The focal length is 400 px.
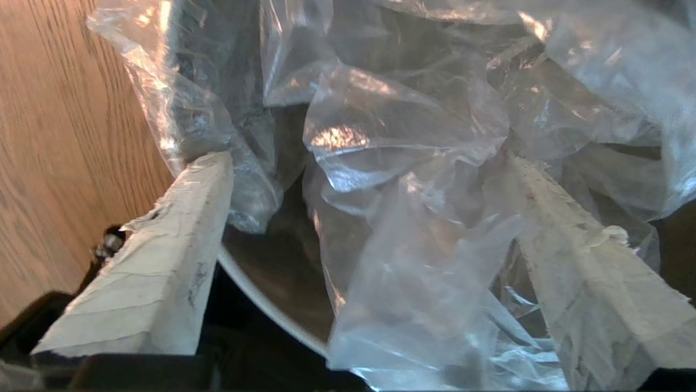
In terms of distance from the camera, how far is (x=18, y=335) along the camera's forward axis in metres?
0.37

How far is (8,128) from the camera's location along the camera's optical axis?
1.729ft

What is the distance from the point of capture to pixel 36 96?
1.596 ft

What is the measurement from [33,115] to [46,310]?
0.885ft

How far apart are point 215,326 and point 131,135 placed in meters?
0.27

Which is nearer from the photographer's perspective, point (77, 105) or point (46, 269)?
point (77, 105)

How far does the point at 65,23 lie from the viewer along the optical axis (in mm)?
424

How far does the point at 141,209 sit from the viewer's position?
22.42 inches

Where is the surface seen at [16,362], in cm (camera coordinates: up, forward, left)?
(-15.0, 34.9, 30.0)

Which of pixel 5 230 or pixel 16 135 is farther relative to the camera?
pixel 5 230

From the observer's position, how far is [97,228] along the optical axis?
61.3cm

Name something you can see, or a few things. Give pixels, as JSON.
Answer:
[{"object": "trash bag", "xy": [406, 127]}]

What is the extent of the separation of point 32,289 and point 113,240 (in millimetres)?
497

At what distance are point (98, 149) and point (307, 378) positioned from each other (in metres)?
0.40

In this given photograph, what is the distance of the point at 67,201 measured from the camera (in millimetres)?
590

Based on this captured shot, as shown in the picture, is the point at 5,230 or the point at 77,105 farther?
the point at 5,230

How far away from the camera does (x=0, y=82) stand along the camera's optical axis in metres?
0.48

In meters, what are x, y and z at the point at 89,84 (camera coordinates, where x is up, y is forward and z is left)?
(0.134, 0.463, 0.311)
